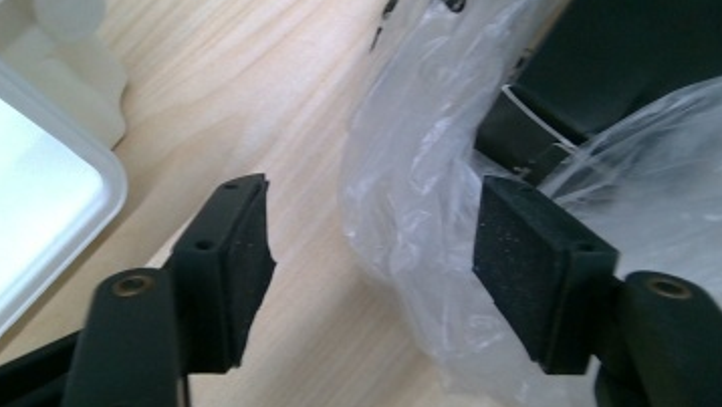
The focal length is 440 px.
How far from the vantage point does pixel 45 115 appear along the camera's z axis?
0.342ft

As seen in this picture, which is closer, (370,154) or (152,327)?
(152,327)

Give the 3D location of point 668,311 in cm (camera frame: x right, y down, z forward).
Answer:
(4.6, 1.6, 6.7)

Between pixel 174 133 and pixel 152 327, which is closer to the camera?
pixel 152 327

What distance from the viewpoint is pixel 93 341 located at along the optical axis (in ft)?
0.19

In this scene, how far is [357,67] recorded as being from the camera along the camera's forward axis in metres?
0.17

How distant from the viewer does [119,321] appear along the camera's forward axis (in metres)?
0.06

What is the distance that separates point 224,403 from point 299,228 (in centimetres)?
6.3

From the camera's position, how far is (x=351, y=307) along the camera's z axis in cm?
14.8

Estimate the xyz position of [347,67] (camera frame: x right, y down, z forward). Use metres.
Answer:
(-0.005, -0.052, 0.169)

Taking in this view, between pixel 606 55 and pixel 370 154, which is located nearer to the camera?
pixel 606 55

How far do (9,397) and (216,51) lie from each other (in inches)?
5.49

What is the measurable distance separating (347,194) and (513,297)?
0.250 feet

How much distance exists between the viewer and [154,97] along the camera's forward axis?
0.543 feet

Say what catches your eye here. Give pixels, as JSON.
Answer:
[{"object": "bag", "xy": [440, 150]}]

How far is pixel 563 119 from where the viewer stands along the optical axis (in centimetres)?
13.0

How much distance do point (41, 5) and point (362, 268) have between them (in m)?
0.11

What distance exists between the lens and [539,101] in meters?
0.13
